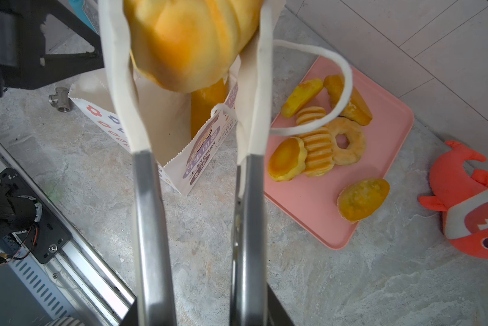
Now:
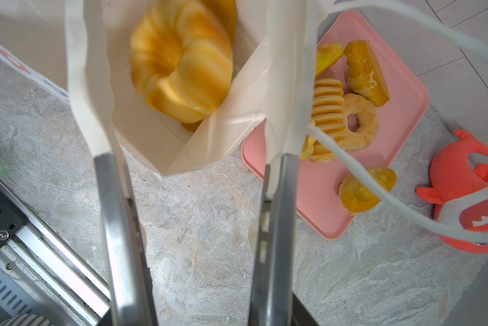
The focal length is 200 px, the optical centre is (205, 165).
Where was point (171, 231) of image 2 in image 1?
[186, 244]
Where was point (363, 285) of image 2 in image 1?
[378, 298]
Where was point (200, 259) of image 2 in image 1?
[213, 270]
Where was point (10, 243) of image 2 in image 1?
[57, 255]
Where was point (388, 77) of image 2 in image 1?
[370, 100]
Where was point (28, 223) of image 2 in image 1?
[71, 238]
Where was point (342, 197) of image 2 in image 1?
[339, 207]
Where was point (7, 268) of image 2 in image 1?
[54, 276]
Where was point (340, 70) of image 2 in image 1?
[323, 99]
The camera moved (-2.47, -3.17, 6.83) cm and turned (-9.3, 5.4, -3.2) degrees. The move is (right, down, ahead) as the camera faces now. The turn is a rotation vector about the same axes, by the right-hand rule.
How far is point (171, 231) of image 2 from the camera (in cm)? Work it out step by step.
In image 1: (186, 244)
Lens distortion: small, but non-square pixels can throw off triangulation
Depth ≈ 36.9 cm
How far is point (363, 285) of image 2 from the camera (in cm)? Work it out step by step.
In image 1: (378, 298)
Lens distortion: small, but non-square pixels can throw off triangulation
Depth ≈ 42.2 cm
